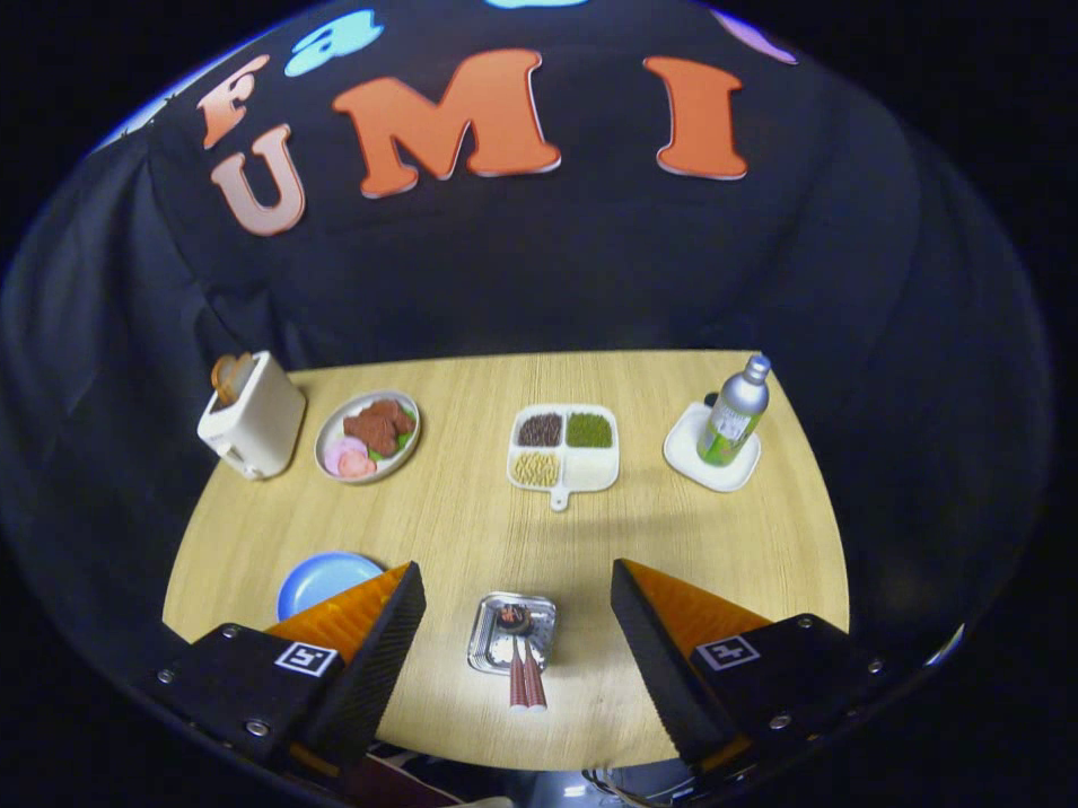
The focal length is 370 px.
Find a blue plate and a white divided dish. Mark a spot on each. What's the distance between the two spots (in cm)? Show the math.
Blue plate: pixel (333, 571), depth ≈ 41.8 cm
White divided dish: pixel (584, 464), depth ≈ 47.4 cm
Offset across the image ≈ 37.5 cm
Depth offset = 47.4 − 41.8 = 5.6 cm
Distance = √(offset across the image² + depth offset²) = √(37.5² + 5.6²) = 37.9 cm
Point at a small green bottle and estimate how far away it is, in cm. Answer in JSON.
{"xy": [739, 407], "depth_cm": 34.1}
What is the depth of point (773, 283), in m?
0.53
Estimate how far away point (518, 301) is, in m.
0.67
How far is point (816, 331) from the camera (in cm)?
57.3
